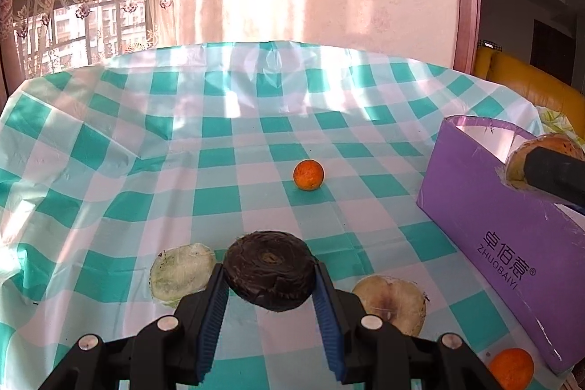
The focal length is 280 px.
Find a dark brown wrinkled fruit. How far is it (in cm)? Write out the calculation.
Location: (268, 268)
Edges: (224, 271), (314, 271)
Span in the image = 314 - 224 = 90 px
Real span ≈ 3.7 cm
Depth = focal length * real span / span in the image = 280 * 3.7 / 90 = 11.5 cm
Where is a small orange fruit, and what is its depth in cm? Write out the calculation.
Location: (308, 175)
Edges: (308, 159), (308, 190)
Span in the image = 190 - 159 = 31 px
Real span ≈ 3.8 cm
Depth = focal length * real span / span in the image = 280 * 3.8 / 31 = 34.3 cm
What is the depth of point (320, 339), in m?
0.186
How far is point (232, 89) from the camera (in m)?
0.531
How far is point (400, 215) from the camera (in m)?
0.305
